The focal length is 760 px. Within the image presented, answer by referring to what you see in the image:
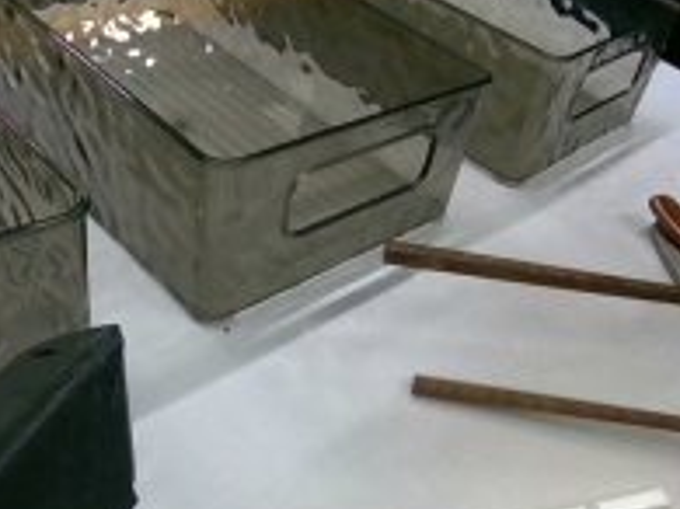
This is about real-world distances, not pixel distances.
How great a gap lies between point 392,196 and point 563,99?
12.2 cm

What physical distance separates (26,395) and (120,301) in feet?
0.77

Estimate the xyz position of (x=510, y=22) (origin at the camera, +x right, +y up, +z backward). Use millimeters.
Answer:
(121, 162, -542)

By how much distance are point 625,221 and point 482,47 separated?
0.400ft

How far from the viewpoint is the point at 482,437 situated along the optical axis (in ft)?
0.91

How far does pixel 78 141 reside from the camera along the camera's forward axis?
1.055ft

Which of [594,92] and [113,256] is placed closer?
[113,256]

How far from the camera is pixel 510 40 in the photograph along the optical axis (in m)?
0.38

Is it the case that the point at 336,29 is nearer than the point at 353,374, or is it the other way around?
the point at 353,374

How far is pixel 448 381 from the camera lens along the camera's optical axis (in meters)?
0.29

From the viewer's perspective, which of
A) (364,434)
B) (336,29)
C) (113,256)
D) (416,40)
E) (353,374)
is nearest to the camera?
(364,434)

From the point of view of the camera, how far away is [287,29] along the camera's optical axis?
17.26 inches

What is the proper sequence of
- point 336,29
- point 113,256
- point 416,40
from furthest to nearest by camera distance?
point 336,29 > point 416,40 > point 113,256

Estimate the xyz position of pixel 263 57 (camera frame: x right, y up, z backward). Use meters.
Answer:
(-0.045, 0.117, -0.464)

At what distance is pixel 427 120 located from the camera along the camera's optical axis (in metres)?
0.32

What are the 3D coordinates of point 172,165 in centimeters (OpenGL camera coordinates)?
(-5.8, 3.0, -26.9)

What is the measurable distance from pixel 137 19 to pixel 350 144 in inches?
10.32

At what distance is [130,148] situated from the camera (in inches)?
11.35

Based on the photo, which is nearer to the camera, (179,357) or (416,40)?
(179,357)

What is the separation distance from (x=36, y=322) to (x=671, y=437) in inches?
9.40

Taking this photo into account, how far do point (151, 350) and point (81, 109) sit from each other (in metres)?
0.10

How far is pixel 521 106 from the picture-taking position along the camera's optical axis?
1.300 ft

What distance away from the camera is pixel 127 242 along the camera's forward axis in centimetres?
32.0
